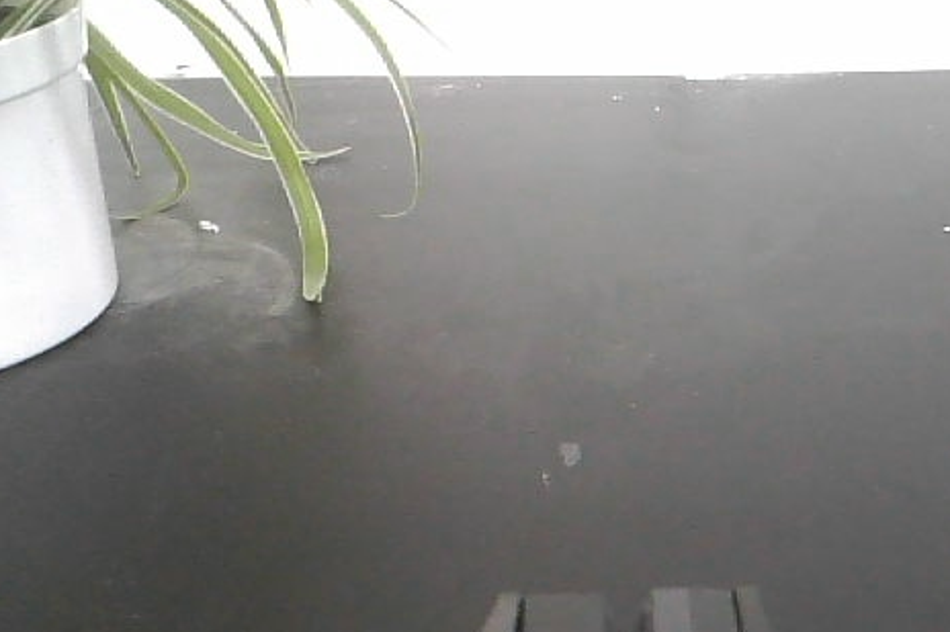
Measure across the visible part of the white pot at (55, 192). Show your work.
Real size ≈ 13.6 cm
Edge pixels: (55, 21), (55, 344)
Apparent size = 344 - 21 = 323 px
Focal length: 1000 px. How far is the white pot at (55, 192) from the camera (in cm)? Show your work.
Distance = focal length * real size / apparent size = 1000 * 13.6 / 323 = 42.1 cm
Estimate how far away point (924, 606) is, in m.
0.312
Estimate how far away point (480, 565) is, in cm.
33.0
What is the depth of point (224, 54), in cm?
48.3
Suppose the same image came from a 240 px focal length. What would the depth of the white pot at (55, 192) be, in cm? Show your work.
Distance = focal length * real size / apparent size = 240 * 13.6 / 323 = 10.1 cm
